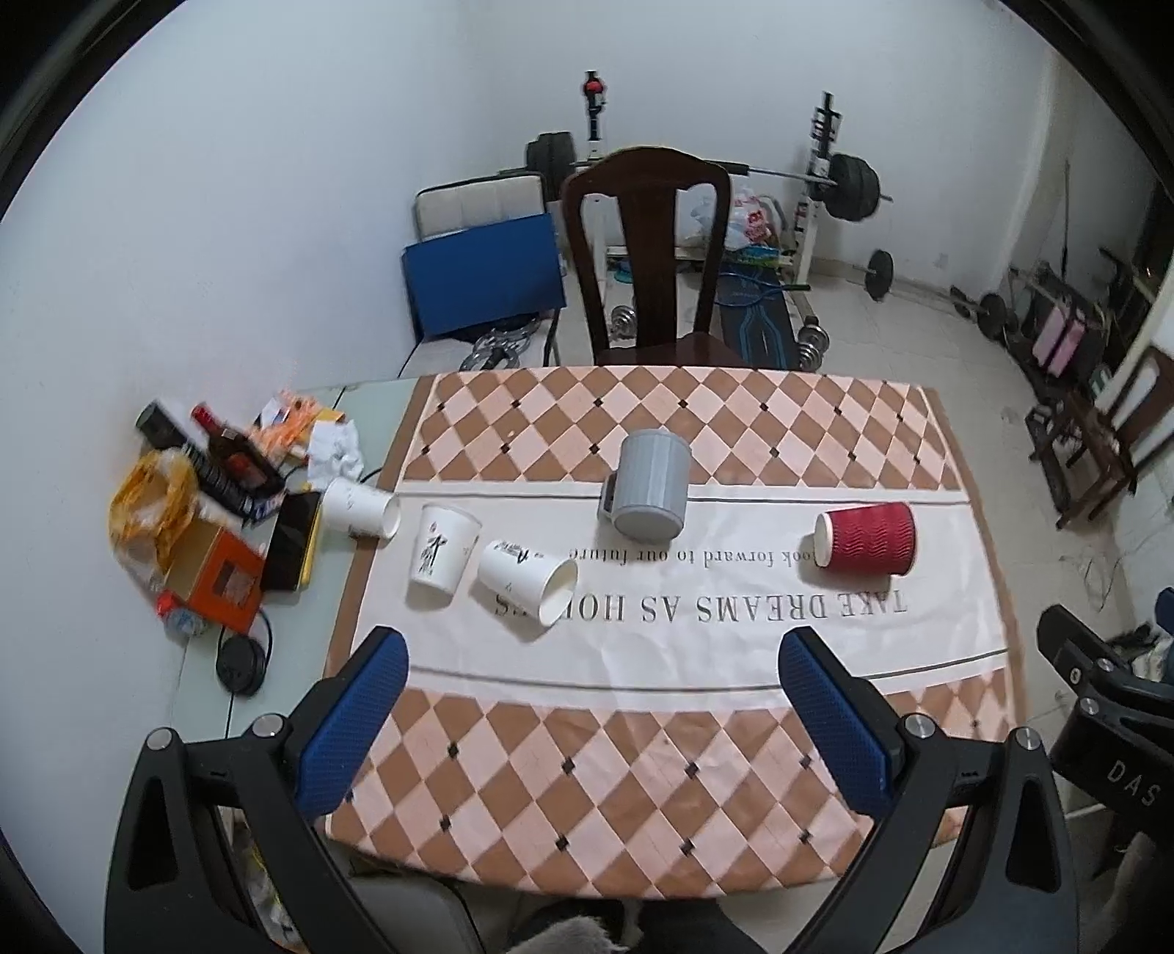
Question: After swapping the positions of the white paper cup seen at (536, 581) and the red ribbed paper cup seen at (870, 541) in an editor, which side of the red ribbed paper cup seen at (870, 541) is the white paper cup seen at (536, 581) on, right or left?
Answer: Right.

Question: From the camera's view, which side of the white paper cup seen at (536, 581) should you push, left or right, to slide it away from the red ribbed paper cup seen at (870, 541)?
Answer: Right.

